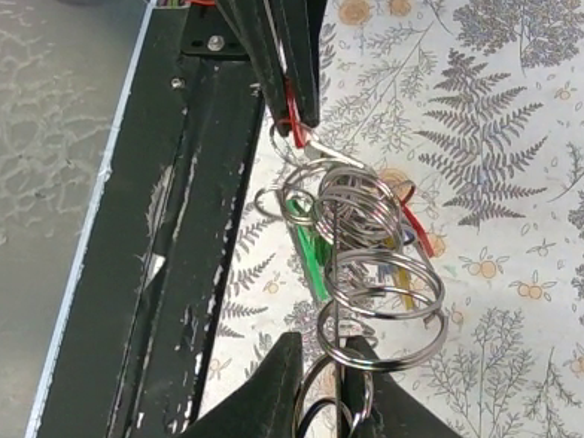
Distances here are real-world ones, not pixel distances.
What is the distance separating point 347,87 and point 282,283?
0.582ft

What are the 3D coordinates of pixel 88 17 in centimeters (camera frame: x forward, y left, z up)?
(59.1, 19.4, 19.2)

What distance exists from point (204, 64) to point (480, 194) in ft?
0.88

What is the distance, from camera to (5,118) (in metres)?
0.57

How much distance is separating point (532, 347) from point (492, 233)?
0.294 ft

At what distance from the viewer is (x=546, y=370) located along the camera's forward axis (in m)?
0.39

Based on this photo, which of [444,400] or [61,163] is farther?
[61,163]

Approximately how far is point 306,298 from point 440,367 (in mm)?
112

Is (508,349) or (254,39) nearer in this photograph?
(254,39)

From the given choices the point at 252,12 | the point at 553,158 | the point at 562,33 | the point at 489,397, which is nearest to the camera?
the point at 252,12

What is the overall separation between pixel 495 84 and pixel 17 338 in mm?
441

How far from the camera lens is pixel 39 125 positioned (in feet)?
1.82

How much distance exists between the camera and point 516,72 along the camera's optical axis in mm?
474

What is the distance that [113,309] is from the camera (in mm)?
470

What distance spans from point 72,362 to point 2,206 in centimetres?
16.4

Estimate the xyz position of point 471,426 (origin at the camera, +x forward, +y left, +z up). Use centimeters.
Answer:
(38.3, -12.4, -14.3)

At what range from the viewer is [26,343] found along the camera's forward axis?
47.7 centimetres

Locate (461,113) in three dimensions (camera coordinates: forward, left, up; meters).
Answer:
(0.471, -0.136, 0.084)

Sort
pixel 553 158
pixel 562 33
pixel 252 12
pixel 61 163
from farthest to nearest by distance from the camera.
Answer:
pixel 61 163
pixel 562 33
pixel 553 158
pixel 252 12

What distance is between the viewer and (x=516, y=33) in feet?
1.60

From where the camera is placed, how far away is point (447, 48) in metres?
0.50

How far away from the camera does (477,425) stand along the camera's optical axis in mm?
382

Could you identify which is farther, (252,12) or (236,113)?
(236,113)
